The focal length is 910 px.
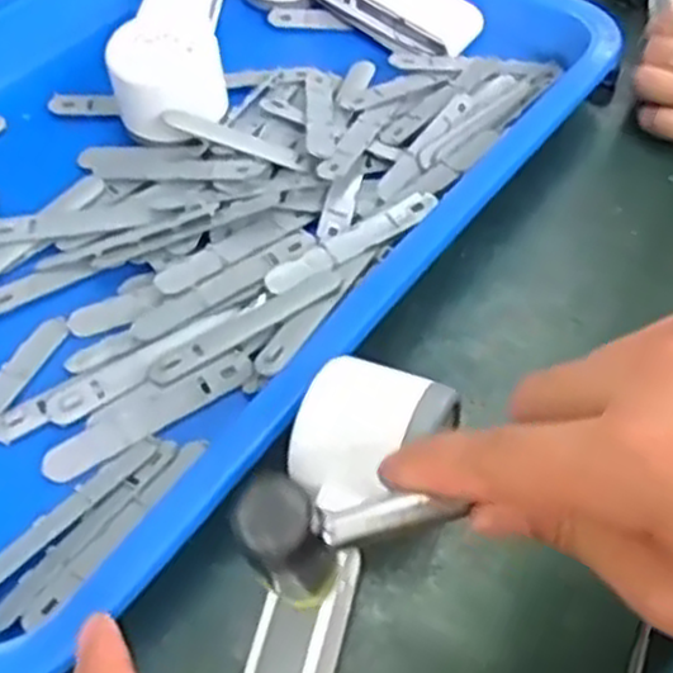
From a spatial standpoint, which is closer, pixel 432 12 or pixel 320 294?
pixel 320 294

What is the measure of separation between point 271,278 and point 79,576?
0.157 m

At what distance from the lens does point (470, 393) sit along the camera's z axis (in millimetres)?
403

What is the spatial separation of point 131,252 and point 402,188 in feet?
0.455

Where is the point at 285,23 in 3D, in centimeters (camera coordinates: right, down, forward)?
(-3.2, -20.1, 58.3)

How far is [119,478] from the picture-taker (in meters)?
0.380

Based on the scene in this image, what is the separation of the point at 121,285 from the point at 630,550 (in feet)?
0.957

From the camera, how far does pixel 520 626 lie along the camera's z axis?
339mm

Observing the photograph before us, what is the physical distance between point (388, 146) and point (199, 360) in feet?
0.546

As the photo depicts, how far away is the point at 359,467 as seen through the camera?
0.331 m

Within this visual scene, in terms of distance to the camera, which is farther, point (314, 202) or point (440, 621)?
point (314, 202)

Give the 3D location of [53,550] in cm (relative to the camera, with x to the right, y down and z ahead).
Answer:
(-11.0, 8.3, 36.5)

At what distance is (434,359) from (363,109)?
16.9 cm

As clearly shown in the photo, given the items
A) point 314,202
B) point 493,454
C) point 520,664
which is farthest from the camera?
point 314,202

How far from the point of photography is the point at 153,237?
449mm

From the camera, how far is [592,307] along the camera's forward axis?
16.71 inches

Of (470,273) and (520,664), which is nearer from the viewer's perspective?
(520,664)

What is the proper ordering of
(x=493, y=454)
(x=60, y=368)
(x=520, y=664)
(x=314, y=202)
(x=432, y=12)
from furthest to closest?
(x=432, y=12) > (x=314, y=202) > (x=60, y=368) > (x=520, y=664) > (x=493, y=454)

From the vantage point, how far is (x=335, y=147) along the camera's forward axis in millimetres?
473

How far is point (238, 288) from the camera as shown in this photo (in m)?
0.430

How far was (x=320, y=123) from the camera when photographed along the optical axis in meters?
0.491

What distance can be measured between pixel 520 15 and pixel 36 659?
0.432 m

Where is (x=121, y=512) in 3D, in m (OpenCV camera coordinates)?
(-0.085, 0.069, 0.368)
